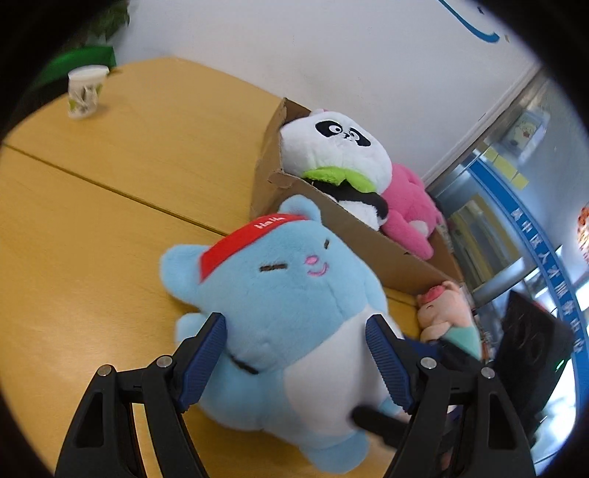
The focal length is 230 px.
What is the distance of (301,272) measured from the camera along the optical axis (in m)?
0.117

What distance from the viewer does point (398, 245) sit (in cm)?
22.8

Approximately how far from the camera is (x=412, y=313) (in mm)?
330

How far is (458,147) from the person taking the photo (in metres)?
0.795

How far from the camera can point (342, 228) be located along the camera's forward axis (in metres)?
0.203

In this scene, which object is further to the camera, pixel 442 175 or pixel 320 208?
pixel 442 175

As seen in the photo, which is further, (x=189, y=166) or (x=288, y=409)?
(x=189, y=166)

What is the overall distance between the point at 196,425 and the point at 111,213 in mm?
190

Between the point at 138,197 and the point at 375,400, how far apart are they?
0.827 feet

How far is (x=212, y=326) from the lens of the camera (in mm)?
96

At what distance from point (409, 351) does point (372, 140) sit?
23.3 cm

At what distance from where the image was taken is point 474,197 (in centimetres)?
77.8

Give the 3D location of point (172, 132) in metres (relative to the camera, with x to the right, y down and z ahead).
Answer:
(-0.176, -0.170, 0.253)

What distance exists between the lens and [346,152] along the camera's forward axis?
20.9cm

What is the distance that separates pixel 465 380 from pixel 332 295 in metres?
0.079

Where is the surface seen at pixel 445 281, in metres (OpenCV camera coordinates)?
(0.254, 0.050, 0.316)

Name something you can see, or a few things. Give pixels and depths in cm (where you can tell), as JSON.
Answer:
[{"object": "yellow table", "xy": [110, 191], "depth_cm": 16.0}, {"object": "cardboard box", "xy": [353, 228], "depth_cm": 20.2}, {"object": "panda plush", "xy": [339, 158], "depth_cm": 20.8}, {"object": "light-blue plush bear", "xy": [280, 294], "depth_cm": 11.2}, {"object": "paper cup", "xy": [85, 91]}, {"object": "pink pig plush", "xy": [445, 313], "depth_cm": 27.7}]

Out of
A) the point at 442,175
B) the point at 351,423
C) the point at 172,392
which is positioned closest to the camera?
the point at 172,392
